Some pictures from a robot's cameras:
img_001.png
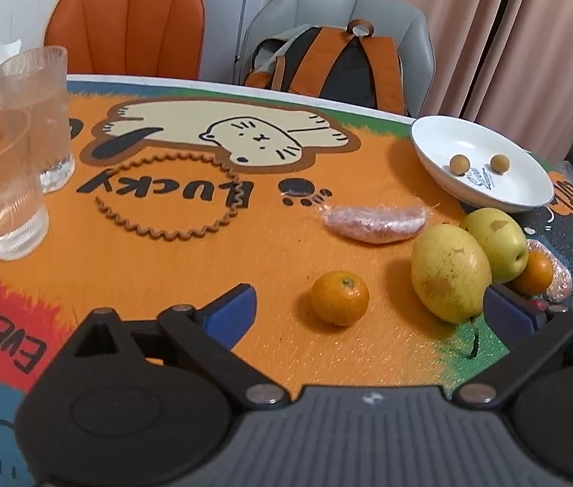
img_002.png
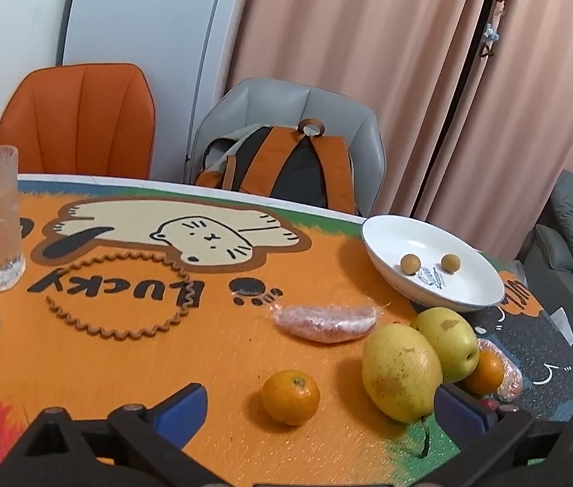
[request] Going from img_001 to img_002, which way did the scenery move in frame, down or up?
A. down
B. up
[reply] A
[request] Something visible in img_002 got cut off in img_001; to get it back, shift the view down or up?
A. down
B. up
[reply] B
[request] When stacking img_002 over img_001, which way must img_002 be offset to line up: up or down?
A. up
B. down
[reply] A
